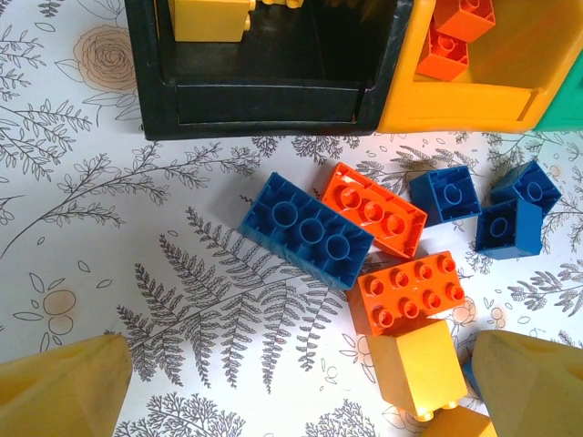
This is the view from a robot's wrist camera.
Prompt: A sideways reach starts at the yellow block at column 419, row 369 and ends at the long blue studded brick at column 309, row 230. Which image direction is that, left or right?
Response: left

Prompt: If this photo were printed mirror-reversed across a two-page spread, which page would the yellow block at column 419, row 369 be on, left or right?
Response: left

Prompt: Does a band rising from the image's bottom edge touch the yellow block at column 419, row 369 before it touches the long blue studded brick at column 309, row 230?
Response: yes

